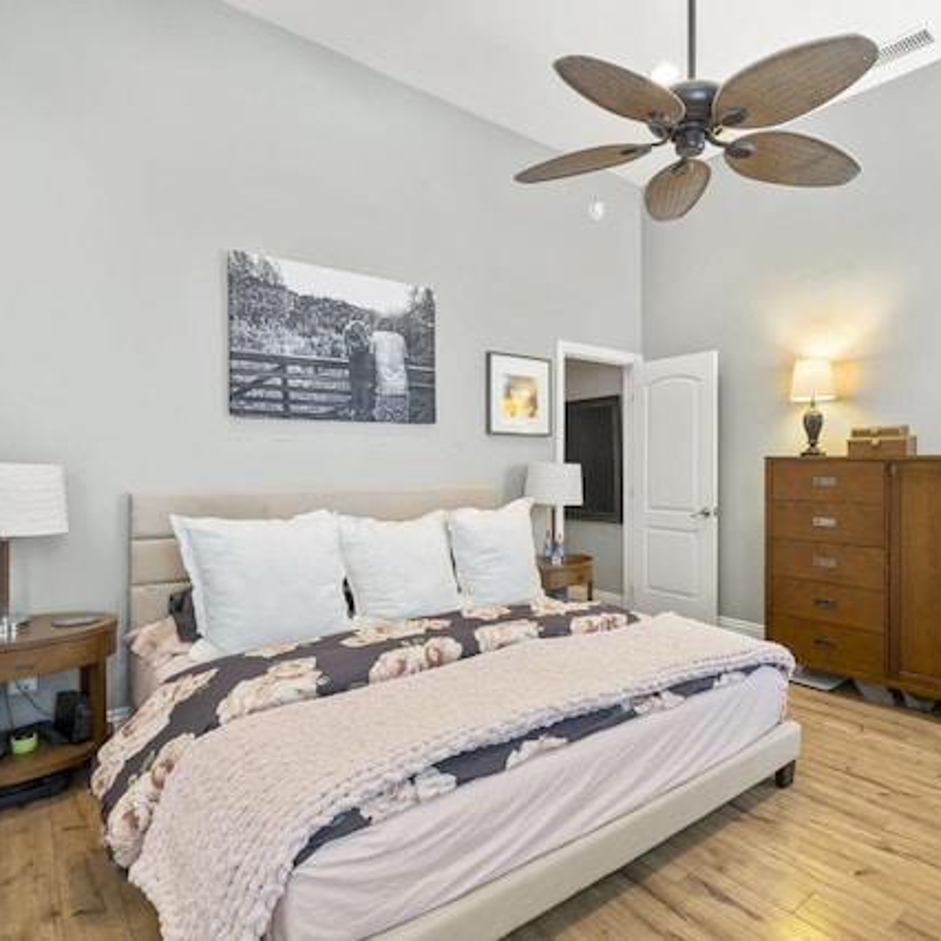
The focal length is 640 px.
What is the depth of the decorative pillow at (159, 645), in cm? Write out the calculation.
Edge pixels: (125, 637), (192, 645)
Real size ≈ 27.4 cm
Size in pixels = √((192 − 125)² + (645 − 637)²) = 67 px
Distance from the camera = focal length × real size / size in pixels = 640 × 27.4 / 67 = 261.7 cm
